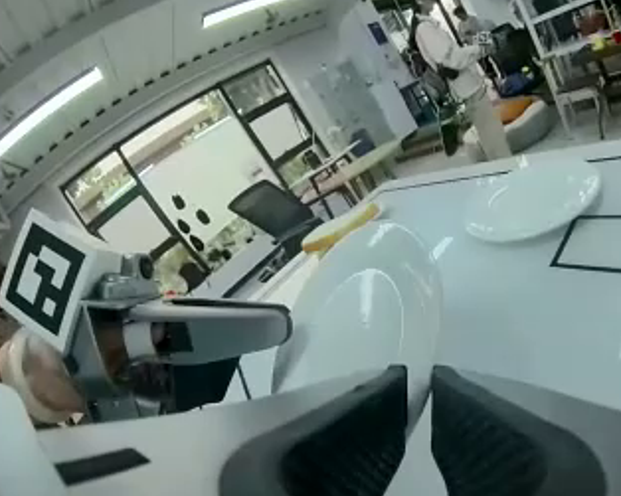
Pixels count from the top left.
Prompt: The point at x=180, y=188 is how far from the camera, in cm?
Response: About 430 cm.

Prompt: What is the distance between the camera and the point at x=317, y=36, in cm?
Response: 425 cm, roughly.

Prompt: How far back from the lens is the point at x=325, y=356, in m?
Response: Around 0.17 m.

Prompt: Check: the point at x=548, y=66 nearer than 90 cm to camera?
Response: No

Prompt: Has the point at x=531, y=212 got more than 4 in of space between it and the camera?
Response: Yes

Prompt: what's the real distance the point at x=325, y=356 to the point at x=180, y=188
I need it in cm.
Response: Roughly 461 cm.

